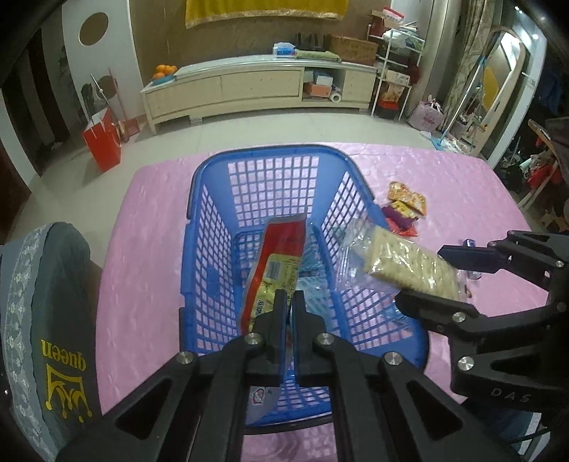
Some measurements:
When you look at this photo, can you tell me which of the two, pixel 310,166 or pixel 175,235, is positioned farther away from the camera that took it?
Pixel 175,235.
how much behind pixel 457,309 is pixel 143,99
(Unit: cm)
96.0 cm.
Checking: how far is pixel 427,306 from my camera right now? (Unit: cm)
9.8 cm.
